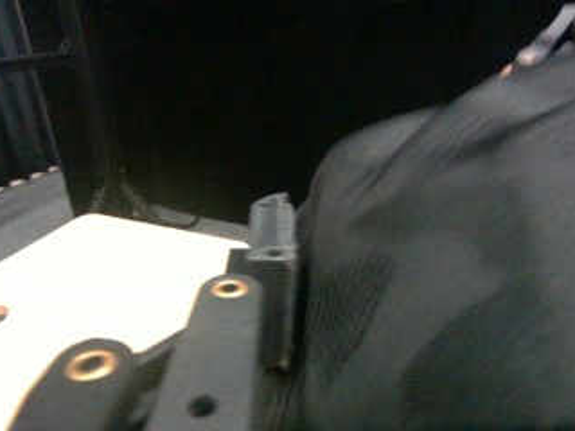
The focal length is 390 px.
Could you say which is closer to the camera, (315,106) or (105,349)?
(105,349)

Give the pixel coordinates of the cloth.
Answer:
[471,270]

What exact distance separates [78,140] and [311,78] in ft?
2.995

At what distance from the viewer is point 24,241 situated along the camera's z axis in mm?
1653

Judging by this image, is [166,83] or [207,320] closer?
[207,320]

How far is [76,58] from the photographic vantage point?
1.178 m

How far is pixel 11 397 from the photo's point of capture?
1.081 ft

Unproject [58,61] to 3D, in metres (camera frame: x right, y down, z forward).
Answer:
(-0.703, -0.472, 1.149)

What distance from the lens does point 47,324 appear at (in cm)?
41.0

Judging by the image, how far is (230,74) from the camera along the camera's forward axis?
1.154 metres

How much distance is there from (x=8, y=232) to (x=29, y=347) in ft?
5.565

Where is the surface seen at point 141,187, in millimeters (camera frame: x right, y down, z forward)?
(-585, -111, 1521)

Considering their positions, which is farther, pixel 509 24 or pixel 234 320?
pixel 509 24

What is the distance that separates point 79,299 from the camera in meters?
0.449

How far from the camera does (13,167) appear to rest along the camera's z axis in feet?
7.012

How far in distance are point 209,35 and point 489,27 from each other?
72.9 centimetres

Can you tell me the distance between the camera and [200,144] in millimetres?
1313

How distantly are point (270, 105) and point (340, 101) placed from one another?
0.212 m
